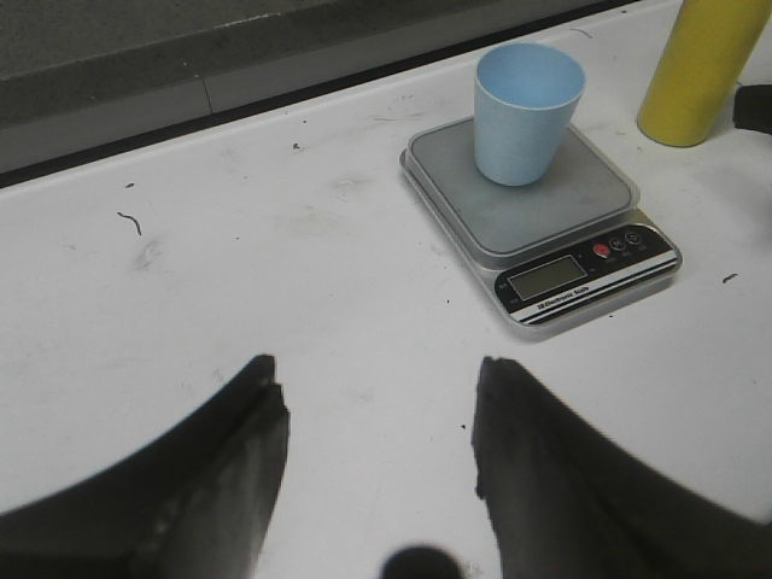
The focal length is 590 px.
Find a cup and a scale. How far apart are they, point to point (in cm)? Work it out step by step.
Cup: at (528, 85), depth ≈ 44.1 cm
Scale: at (561, 247), depth ≈ 43.8 cm
Difference across the image ≈ 12.3 cm
Depth difference = 44.1 - 43.8 = 0.3 cm
Distance = √(difference across the image² + depth difference²) = √(12.3² + 0.3²) = 12.3 cm
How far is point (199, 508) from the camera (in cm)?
7.5
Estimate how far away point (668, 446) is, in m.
0.37
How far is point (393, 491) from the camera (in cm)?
35.1
